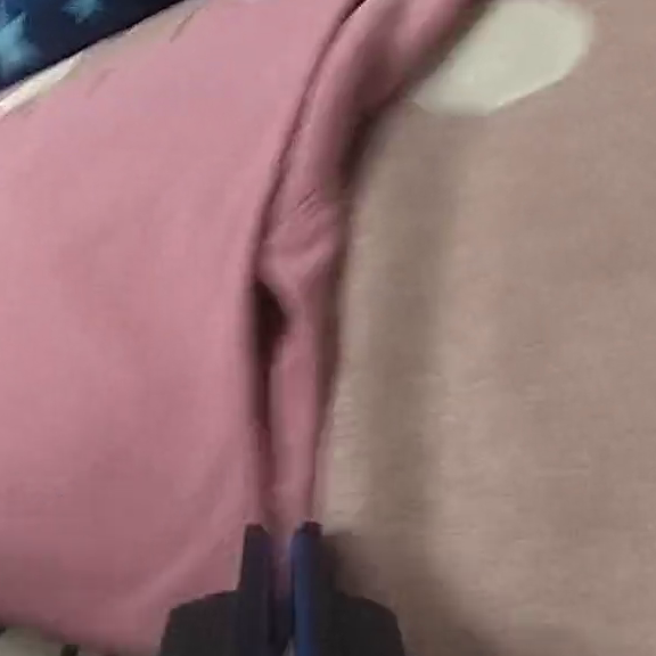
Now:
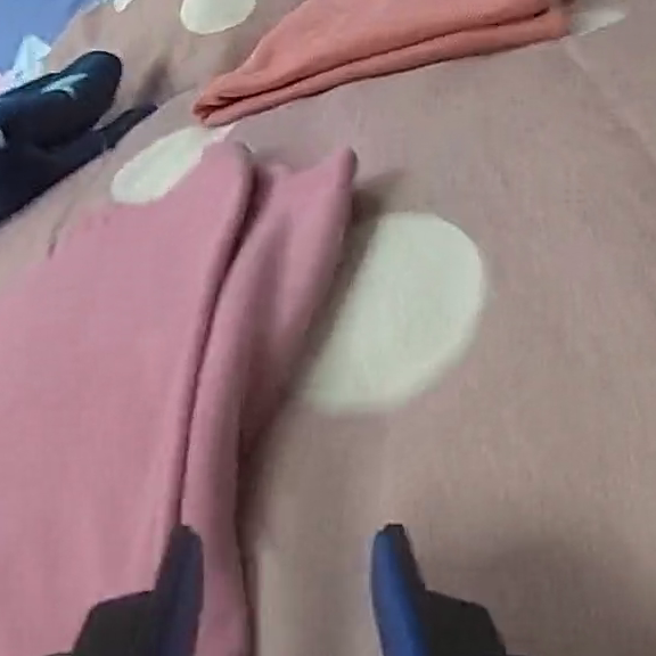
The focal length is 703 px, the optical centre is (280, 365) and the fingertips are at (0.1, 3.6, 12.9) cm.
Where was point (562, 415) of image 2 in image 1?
[649, 120]
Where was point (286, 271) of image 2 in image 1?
[408, 17]
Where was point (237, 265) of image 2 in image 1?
[361, 12]
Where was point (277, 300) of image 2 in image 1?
[397, 33]
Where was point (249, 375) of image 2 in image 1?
[364, 85]
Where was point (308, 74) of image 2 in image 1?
out of view
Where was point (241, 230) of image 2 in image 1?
out of view
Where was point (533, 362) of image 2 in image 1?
[627, 86]
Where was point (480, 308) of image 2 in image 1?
[584, 52]
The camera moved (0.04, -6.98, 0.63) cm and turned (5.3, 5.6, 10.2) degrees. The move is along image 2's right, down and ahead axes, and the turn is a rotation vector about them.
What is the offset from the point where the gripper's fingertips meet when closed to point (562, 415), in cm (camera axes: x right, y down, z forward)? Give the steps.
Match in image 1: (649, 120)
Lens distortion: too large to triangulate
Estimated depth ≈ 15.0 cm
Right of the camera ≈ 6.4 cm
Down from the camera ≈ 1.1 cm
From the fingertips = (right, down, depth) − fingertips = (6.4, 1.1, 15.0) − (0.1, 3.6, 12.9) = (6.3, -2.5, 2.1) cm
Between the fingers? no
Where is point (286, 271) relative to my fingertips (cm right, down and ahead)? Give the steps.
Match in image 1: (408, 17)
Lens distortion: too large to triangulate
Estimated depth ≈ 21.5 cm
Right of the camera = (x − centre x) × depth ÷ focal length = (286 − 280) × 21.5 ÷ 703 = 0.2 cm
Down from the camera = (y − centre y) × depth ÷ focal length = (271 − 365) × 21.5 ÷ 703 = -2.9 cm
From the fingertips = (right, down, depth) − fingertips = (0.2, -2.9, 21.5) − (0.1, 3.6, 12.9) = (0.1, -6.5, 8.6) cm
Between the fingers? no
